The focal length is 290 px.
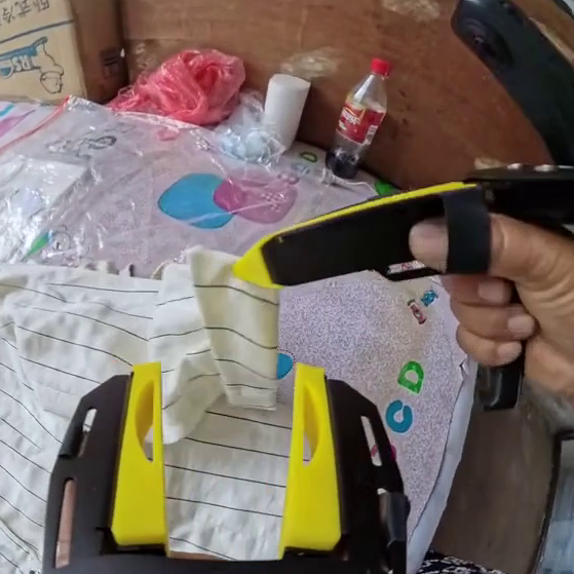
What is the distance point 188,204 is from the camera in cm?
45.2

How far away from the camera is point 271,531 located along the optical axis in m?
0.212

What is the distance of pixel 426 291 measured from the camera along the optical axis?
47.5cm

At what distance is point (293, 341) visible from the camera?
0.350 metres

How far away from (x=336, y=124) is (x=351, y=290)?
0.394 metres

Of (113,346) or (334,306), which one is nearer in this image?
(113,346)

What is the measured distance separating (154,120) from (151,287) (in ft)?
1.636

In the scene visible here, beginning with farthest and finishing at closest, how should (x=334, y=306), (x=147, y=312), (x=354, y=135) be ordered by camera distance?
(x=354, y=135) > (x=334, y=306) > (x=147, y=312)

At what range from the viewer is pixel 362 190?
0.595 meters

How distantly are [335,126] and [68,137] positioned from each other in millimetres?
583

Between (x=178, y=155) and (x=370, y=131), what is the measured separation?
1.195ft

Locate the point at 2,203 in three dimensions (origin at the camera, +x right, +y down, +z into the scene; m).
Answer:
(-0.481, -0.196, 0.352)

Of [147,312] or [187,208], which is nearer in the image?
[147,312]

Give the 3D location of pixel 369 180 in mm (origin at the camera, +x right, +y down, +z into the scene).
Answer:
(183, -236, 627)

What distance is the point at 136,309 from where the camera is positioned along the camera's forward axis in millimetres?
284

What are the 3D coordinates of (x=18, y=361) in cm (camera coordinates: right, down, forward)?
(-30.5, 6.7, 22.8)

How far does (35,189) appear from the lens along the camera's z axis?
15.25 inches

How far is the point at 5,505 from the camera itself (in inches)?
5.32

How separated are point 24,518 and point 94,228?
407mm

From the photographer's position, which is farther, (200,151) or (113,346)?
(200,151)

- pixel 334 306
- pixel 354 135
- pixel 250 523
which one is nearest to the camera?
pixel 250 523

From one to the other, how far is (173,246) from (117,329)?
16.7 cm

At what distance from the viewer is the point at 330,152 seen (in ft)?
1.978
